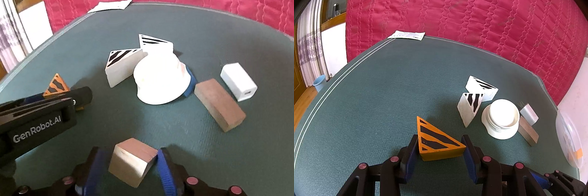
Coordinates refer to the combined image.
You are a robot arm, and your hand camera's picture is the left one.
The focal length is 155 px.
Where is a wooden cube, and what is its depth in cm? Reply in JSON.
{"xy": [132, 165], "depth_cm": 11.2}
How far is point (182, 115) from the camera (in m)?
0.151
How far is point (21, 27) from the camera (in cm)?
135.0
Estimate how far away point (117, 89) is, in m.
0.190
